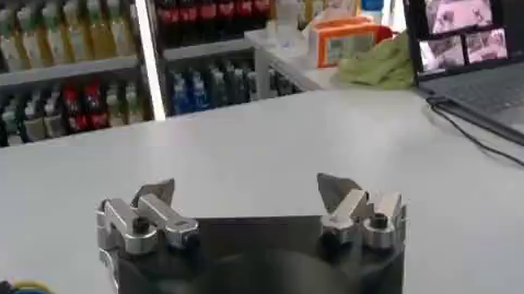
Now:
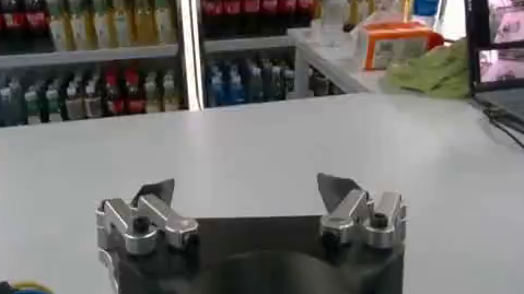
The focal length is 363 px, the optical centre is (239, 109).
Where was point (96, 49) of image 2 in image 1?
[52, 66]
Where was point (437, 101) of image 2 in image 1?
[384, 92]
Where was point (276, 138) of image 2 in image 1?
[230, 143]
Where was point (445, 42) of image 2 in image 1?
[393, 34]
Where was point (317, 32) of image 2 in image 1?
[273, 33]
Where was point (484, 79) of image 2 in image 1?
[426, 68]
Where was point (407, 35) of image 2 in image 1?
[355, 31]
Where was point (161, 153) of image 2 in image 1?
[115, 169]
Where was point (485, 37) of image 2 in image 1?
[424, 28]
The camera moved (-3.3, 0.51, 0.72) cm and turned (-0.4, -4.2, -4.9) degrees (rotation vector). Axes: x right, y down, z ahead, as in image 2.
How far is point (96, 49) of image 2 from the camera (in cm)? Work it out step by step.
In image 1: (52, 66)
Lens distortion: small
Without the rotation = (52, 66) rotated by (0.4, 4.2, 4.9) degrees = (89, 51)
Parallax in x = 89 − 96 = -7 px, too small to triangulate
Depth ≈ 128.1 cm
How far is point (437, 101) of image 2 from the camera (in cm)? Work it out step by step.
In image 1: (384, 92)
Lens distortion: small
Without the rotation = (384, 92) rotated by (0.4, 4.2, 4.9) degrees = (417, 103)
Parallax in x = 417 − 437 = -20 px
Pixels from centre = 417 − 239 = 178 px
Depth = (focal length × move right − pixels from centre × move ahead) / parallax = (363 × (-3.3) − 178 × 0.72) / (-20) = (-1197.9 − 128.16) / (-20) = -1326.06 / (-20) = 66.3 cm
